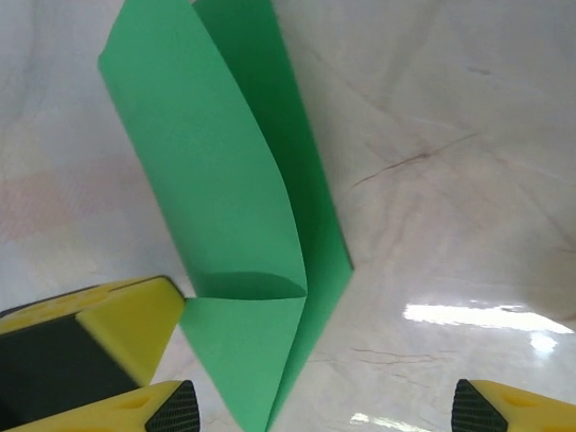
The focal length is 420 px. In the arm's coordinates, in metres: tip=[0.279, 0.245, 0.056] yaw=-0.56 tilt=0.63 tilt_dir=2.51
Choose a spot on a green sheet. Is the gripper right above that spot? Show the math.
Green sheet: at (199, 79)
Where the gripper would land: (414, 307)
Error right in the image ≈ -0.076 m
Error up in the image ≈ 0.066 m
Image right, in the arm's axes = (cos(yaw), sin(yaw)) = (cos(-0.56), sin(-0.56)) = (0.847, -0.531)
Image up, in the arm's axes = (-sin(yaw), cos(yaw)) = (0.531, 0.847)
Move = error right × image right + error up × image up = -0.076 × (0.847, -0.531) + 0.066 × (0.531, 0.847) = (-0.029, 0.096) m
New position = tip + move = (0.279, 0.245) + (-0.029, 0.096) = (0.250, 0.341) m
Length of the move = √((-0.029)² + 0.096²) = 0.100 m
Lined up (within 0.02 m)? 0.100 ≥ 0.02, so no
